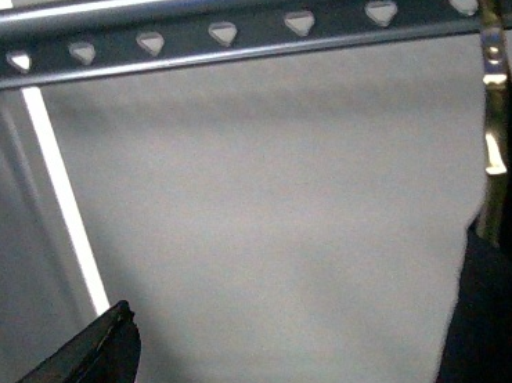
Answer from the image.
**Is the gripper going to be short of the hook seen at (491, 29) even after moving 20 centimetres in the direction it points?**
yes

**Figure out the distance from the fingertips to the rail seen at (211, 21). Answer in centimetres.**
30 centimetres

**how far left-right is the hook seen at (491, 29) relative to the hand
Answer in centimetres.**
right 10 centimetres

